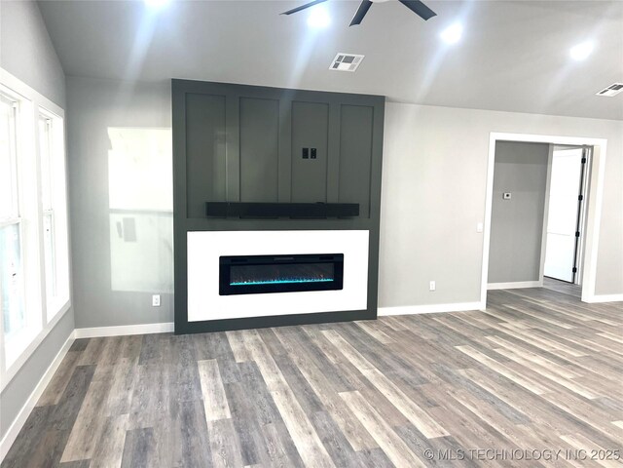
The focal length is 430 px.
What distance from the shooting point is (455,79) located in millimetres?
4746

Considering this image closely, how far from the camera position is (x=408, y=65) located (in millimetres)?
4387

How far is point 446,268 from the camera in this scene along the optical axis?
5.62 meters

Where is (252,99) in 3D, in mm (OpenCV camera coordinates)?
(-623, -1416, 4598)

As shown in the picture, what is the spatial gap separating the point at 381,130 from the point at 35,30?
3.40 meters

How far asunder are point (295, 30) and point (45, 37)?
2.01m

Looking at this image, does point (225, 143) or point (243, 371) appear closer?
point (243, 371)

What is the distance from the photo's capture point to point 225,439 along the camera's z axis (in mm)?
2701

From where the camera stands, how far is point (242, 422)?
2898mm

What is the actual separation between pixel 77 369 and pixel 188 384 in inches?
40.8

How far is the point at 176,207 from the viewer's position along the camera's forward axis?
4441 millimetres

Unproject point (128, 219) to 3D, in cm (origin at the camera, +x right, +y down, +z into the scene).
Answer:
(-188, -14, 446)

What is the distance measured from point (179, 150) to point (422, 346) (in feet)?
10.4

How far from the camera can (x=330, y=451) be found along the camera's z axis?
259cm

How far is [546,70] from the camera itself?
4.72m

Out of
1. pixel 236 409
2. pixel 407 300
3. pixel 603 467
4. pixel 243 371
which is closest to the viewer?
pixel 603 467

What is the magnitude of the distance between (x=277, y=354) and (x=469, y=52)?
3450 mm

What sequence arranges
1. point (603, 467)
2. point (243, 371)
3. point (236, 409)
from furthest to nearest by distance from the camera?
point (243, 371) > point (236, 409) > point (603, 467)

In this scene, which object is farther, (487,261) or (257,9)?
(487,261)

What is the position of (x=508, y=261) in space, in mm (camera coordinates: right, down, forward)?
(3218, 453, 7098)

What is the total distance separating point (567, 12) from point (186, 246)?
13.5 ft

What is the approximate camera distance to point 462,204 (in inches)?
220
